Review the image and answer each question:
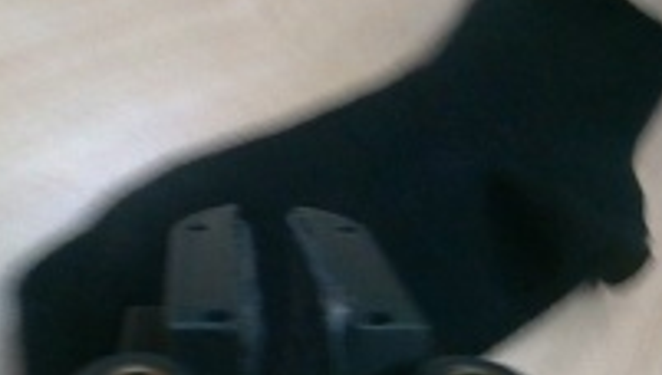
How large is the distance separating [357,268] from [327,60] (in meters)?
0.166

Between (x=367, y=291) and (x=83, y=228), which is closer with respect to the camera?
(x=367, y=291)

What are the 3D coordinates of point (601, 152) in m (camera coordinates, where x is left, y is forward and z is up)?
(-0.088, 0.261, 0.011)

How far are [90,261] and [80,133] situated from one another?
0.137ft

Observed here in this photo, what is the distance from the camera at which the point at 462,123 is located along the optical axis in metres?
0.246

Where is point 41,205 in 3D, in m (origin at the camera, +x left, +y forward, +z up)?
(0.073, 0.171, -0.004)

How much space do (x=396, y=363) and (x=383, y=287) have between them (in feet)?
0.034

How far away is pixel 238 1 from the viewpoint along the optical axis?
0.248 m

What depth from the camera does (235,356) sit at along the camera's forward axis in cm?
7.5

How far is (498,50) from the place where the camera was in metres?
0.276

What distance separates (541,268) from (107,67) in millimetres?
140

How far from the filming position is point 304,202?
0.665ft

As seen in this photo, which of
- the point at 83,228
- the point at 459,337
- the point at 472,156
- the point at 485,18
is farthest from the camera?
the point at 485,18

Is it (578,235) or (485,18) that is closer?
(578,235)

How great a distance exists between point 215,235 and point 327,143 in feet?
0.416

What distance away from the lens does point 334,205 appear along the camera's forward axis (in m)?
0.206

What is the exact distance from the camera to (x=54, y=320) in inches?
6.02

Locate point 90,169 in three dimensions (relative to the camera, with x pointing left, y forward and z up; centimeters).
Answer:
(6.4, 18.3, 0.5)

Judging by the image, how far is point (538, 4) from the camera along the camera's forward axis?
30.3 centimetres

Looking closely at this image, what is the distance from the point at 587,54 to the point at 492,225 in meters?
0.106

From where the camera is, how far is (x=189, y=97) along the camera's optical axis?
0.213 metres

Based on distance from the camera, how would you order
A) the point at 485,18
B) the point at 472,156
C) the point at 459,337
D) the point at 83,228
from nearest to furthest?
the point at 83,228 → the point at 459,337 → the point at 472,156 → the point at 485,18

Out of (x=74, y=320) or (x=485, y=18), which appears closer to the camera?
(x=74, y=320)
